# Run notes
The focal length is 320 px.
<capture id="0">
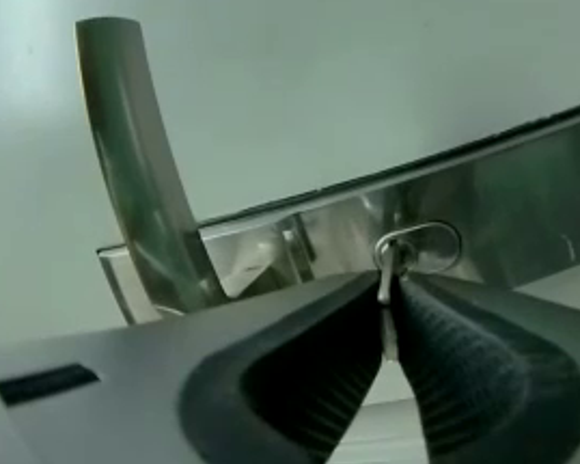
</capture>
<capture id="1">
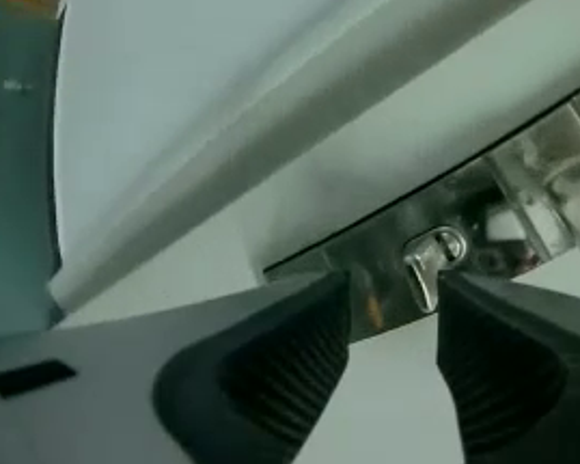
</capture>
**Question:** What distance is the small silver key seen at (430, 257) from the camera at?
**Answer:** 17.4 centimetres

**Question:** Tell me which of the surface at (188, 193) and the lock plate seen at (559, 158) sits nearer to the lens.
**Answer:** The lock plate seen at (559, 158)

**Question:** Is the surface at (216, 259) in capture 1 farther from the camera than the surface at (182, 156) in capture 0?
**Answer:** Yes

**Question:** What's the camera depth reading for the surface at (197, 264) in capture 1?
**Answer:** 31.9 centimetres

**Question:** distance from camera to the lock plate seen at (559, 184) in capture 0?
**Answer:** 10.7 centimetres

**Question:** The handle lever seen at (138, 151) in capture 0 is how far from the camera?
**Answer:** 11.1 centimetres

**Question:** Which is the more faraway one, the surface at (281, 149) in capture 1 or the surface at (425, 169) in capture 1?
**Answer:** The surface at (281, 149) in capture 1

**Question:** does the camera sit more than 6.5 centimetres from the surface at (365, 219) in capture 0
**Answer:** Yes

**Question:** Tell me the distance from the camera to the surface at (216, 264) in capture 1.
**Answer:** 30.0 centimetres

